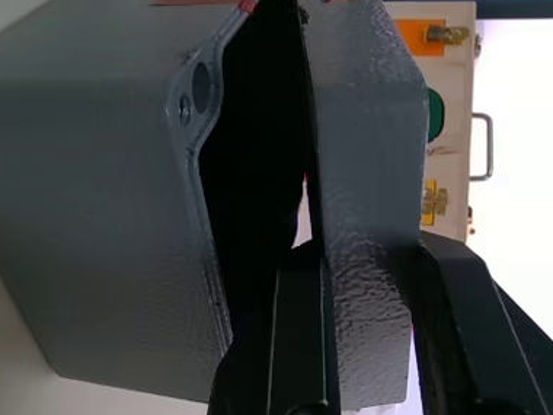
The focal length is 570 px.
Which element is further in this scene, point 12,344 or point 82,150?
point 12,344

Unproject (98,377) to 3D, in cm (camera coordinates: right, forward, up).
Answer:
(-3.5, 11.0, -3.3)

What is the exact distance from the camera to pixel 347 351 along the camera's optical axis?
106mm

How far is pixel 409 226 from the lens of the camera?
0.297ft

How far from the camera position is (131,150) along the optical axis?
0.078 m

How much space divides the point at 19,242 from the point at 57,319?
0.061 feet

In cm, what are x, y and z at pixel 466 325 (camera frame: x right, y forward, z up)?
(2.3, 6.9, -1.4)

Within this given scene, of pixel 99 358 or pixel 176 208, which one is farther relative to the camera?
pixel 99 358

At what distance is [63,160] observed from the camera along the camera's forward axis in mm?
80

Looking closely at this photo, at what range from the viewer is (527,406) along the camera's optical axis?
0.060 metres

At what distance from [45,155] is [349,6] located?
0.223ft

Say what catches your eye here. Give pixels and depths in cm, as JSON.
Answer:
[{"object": "lid", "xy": [357, 150], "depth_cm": 8.5}]

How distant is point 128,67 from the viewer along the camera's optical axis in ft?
0.254

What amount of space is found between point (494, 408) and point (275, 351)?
0.086 feet

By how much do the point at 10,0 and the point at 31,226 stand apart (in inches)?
1.64

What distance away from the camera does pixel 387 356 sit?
0.353ft

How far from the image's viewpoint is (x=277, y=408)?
0.063 meters
